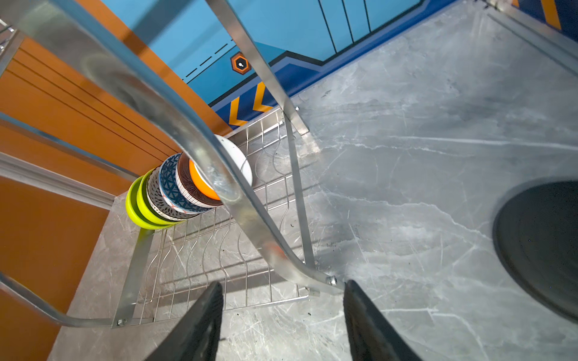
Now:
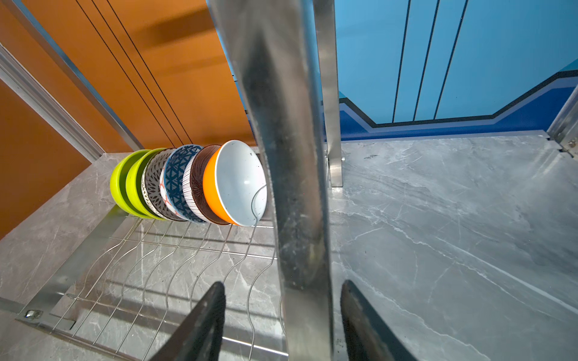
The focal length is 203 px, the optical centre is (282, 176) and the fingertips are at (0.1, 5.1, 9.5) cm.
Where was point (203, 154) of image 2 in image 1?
[183, 158]
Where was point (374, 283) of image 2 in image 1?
[349, 193]
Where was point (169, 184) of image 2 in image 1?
[171, 193]
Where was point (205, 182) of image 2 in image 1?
[194, 179]
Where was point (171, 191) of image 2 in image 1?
[175, 198]
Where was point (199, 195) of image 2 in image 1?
[197, 191]
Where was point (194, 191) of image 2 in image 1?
[191, 190]
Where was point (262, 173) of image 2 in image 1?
[239, 151]
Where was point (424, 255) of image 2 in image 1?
[381, 155]
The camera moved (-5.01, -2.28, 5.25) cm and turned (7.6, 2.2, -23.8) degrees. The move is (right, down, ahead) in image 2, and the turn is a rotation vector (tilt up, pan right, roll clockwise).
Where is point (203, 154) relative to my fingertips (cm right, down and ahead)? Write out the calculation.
Match in image 1: (183, 158)
Lens distortion: small
Without the rotation = (183, 158) rotated by (-7.6, -2.2, 23.8) degrees = (185, 144)
Shift in x = 185 - 203 = -18 px
Pixels from centre = 185 - 282 = -97 px
Depth = (focal length * move right - pixels from centre * move ahead) / shift = (203 * (-5.01) - (-97) * 5.25) / (-18) = (-1017.03 - (-509.25)) / (-18) = -507.78 / (-18) = 28.2 cm
Right of the camera ~ -11.0 cm
Down from the camera ~ -2.9 cm
From the fingertips = (right, down, depth) - fingertips = (-11.0, -2.9, 28.2) - (0.1, 5.1, 9.5) = (-11.1, -8.0, 18.7) cm
Is that point where the fingertips would close? no
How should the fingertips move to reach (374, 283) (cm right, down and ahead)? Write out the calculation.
Match in image 1: (349, 193)
Lens distortion: small
Without the rotation = (349, 193) rotated by (-7.6, -2.2, 23.8) degrees = (324, 244)
Shift in x = 324 - 374 = -50 px
Pixels from centre = 324 - 282 = 42 px
Depth = (focal length * move right - pixels from centre * move ahead) / shift = (203 * (-5.01) - 42 * 5.25) / (-50) = (-1017.03 - 220.5) / (-50) = -1237.53 / (-50) = 24.8 cm
Right of the camera ~ 11.3 cm
Down from the camera ~ 12.2 cm
From the fingertips = (right, down, depth) - fingertips = (11.3, 12.2, 24.8) - (0.1, 5.1, 9.5) = (11.2, 7.1, 15.3) cm
Is that point where the fingertips would close? no
